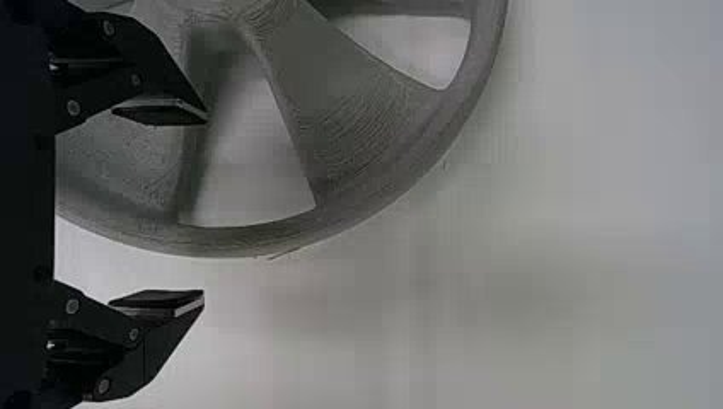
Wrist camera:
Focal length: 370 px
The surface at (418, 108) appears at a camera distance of 20.7cm.
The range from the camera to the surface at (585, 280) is 22.5cm.
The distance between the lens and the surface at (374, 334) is 22.3cm.
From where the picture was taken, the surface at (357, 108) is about 20.6cm away.
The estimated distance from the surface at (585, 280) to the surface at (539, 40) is 15.3cm.
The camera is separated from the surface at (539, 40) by 23.0cm.
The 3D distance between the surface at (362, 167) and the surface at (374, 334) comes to 10.1cm.
